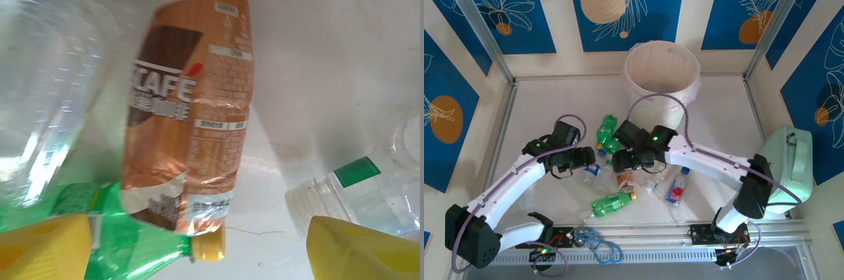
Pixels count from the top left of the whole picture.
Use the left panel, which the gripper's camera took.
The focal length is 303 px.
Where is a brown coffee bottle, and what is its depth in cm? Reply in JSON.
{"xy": [190, 114], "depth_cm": 12.4}
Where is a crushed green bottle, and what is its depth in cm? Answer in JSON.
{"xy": [129, 246], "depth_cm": 15.6}
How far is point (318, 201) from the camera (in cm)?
15.2
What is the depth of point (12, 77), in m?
0.127
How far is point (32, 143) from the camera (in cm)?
13.9
